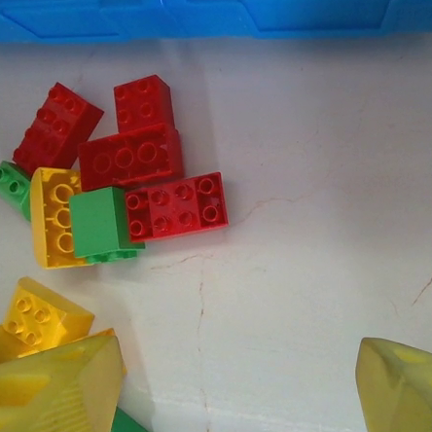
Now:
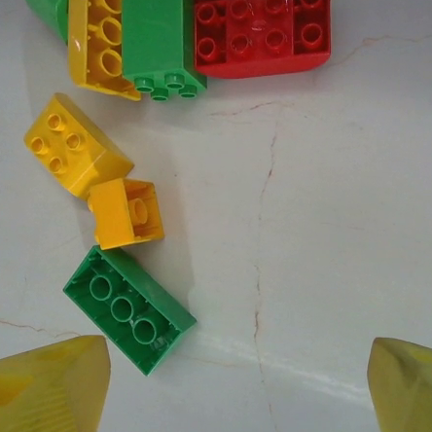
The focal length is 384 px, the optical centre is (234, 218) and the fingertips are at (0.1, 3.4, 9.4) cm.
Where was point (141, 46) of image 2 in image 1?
[86, 234]
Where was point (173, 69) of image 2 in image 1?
[112, 250]
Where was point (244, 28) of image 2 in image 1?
[162, 211]
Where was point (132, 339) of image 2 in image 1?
out of view
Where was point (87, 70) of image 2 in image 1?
[47, 256]
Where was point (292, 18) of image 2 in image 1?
[196, 201]
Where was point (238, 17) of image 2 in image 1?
[157, 203]
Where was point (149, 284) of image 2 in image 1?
[116, 418]
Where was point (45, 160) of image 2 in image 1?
[22, 336]
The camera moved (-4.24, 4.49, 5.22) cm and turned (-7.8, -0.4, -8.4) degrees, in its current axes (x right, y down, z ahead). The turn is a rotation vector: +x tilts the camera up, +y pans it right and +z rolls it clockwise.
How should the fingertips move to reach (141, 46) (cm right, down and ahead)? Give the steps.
In image 1: (86, 234)
Lens distortion: small
Without the rotation = (86, 234) rotated by (7.8, 0.4, 8.4) degrees = (91, 160)
Disparity in y = 160 - 46 = 114 px
Pixels from centre = 160 - 218 = -58 px
Depth = (focal length * move down - pixels from centre * move ahead) / disparity = (384 * 4.49 - (-58) * 5.22) / 114 = (1724.16 - (-302.76)) / 114 = 2026.92 / 114 = 17.8 cm
Right of the camera = (x - centre x) * depth / focal length = (141 - 234) * 17.8 / 384 = -4.3 cm
Down from the camera = (y - centre y) * depth / focal length = (46 - 218) * 17.8 / 384 = -8.0 cm
From the fingertips = (right, down, depth) - fingertips = (-4.3, -8.0, 17.8) - (0.1, 3.4, 9.4) = (-4.4, -11.4, 8.4) cm
Between the fingers? no
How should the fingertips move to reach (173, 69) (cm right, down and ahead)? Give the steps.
In image 1: (112, 250)
Lens distortion: small
Without the rotation = (112, 250) rotated by (7.8, 0.4, 8.4) degrees = (115, 180)
Disparity in y = 180 - 69 = 111 px
Pixels from centre = 180 - 218 = -38 px
Depth = (focal length * move down - pixels from centre * move ahead) / disparity = (384 * 4.49 - (-38) * 5.22) / 111 = (1724.16 - (-198.36)) / 111 = 1922.52 / 111 = 17.3 cm
Right of the camera = (x - centre x) * depth / focal length = (173 - 234) * 17.3 / 384 = -2.7 cm
Down from the camera = (y - centre y) * depth / focal length = (69 - 218) * 17.3 / 384 = -6.7 cm
From the fingertips = (right, down, depth) - fingertips = (-2.7, -6.7, 17.3) - (0.1, 3.4, 9.4) = (-2.8, -10.1, 7.9) cm
Between the fingers? no
